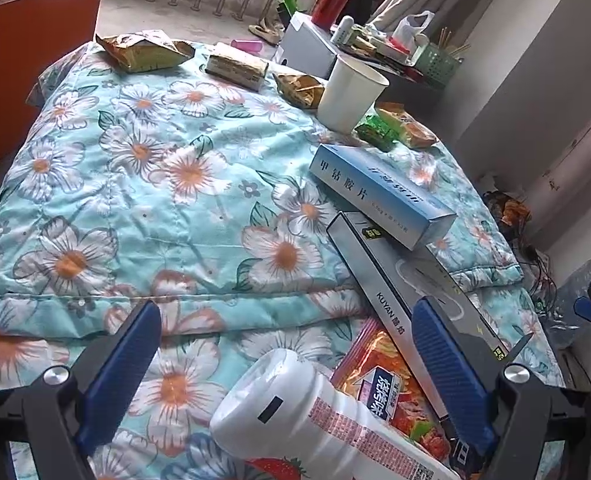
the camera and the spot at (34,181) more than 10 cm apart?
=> Yes.
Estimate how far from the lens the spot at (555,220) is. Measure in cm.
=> 147.6 cm.
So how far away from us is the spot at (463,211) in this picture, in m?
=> 0.452 m.
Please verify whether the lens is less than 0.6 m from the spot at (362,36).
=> No.
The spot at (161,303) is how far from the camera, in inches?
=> 8.5 in.
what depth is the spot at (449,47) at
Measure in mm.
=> 1187 mm.
